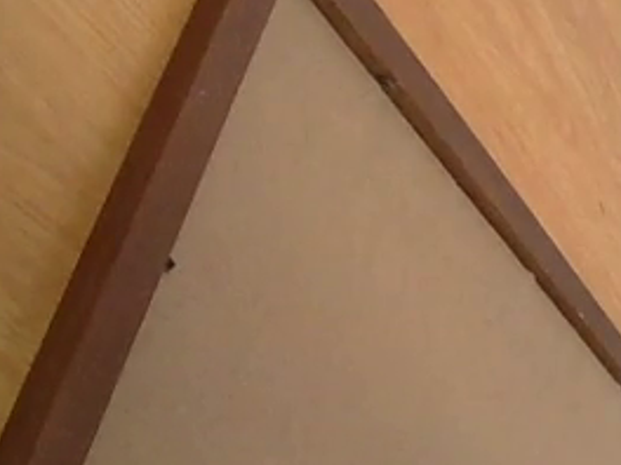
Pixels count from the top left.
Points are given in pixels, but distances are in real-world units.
Calculate the distance from the spot at pixel <525, 179> to the spot at pixel <394, 8>.

4.6 inches.

What's the camera-distance offset of the spot at pixel <436, 247> beyond the spot at pixel <125, 97>?

4.1 inches.

Does the camera see the spot at pixel <525, 179> from a shorter distance than the spot at pixel <175, 8>?

No.

is the spot at pixel <238, 92> closer than 26 inches to the camera

Yes.

camera to the spot at pixel <394, 8> distance pls

13.7 inches.

I'd like the distance from the camera to the spot at pixel <370, 113>.

12.8 inches.

